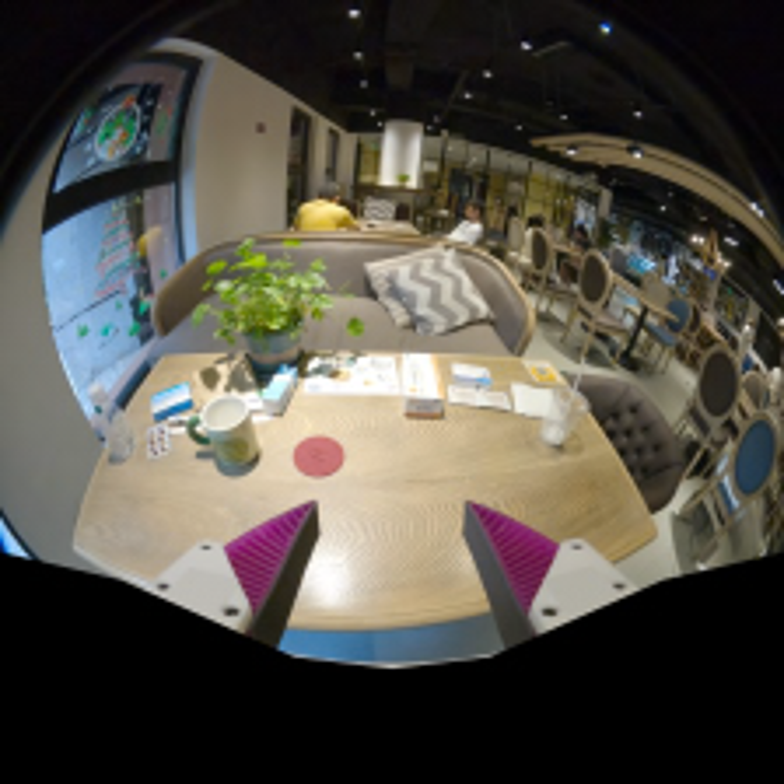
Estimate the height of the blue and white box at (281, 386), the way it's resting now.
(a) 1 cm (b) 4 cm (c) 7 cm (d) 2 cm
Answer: b
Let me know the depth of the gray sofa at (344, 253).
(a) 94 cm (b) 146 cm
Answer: b
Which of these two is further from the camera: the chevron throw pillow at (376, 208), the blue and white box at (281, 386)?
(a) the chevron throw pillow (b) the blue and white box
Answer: a
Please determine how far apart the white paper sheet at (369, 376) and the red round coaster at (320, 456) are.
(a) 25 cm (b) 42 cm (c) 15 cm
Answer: a
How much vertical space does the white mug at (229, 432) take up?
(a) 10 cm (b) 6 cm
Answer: a
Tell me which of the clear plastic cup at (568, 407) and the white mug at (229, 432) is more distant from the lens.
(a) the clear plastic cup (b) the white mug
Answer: a
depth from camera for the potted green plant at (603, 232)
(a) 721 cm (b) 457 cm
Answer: b
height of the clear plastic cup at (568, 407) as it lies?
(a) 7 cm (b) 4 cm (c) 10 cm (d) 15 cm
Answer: c
